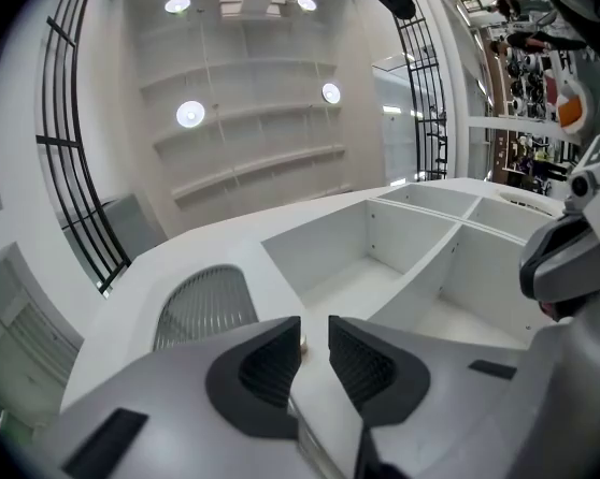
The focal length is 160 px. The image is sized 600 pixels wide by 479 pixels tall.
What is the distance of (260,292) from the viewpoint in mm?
233

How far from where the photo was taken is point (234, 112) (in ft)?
9.371

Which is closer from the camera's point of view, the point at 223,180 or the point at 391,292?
the point at 391,292

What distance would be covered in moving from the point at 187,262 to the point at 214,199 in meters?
3.118

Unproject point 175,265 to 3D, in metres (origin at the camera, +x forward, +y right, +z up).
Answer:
(0.969, -0.851, -0.178)

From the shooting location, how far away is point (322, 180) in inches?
181.04

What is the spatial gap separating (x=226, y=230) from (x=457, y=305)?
4.932ft

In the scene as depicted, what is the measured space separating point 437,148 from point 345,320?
5.357 meters

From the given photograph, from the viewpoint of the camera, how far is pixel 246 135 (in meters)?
3.335

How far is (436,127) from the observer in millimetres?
2828

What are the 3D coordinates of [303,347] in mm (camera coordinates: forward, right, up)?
(143, 2, -107)

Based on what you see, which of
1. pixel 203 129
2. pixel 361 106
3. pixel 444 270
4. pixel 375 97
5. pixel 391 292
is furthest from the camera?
pixel 361 106

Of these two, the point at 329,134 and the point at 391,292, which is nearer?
the point at 391,292

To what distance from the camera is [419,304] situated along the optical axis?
272 mm

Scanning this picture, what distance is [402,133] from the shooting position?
4.223 meters

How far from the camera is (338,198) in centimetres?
145.6

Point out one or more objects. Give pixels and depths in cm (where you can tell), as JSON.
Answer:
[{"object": "ribbed panel", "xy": [206, 305], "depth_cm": 23.5}, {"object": "knob", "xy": [302, 343]}]

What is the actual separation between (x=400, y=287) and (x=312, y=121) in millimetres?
4958
